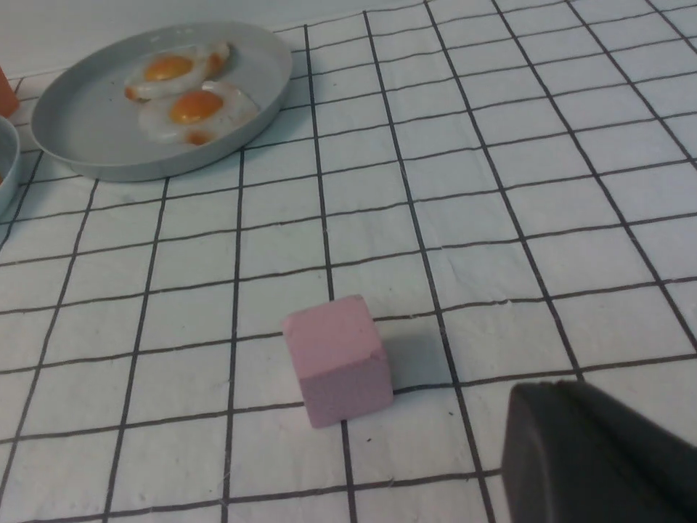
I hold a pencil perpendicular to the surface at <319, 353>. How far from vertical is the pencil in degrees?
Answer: 1 degree
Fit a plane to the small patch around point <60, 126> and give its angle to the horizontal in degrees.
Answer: 25 degrees
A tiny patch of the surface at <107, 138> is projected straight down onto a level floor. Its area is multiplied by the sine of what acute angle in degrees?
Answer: 88 degrees
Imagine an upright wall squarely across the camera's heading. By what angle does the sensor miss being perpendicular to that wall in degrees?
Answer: 46 degrees
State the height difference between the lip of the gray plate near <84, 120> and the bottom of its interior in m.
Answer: 0.015 meters
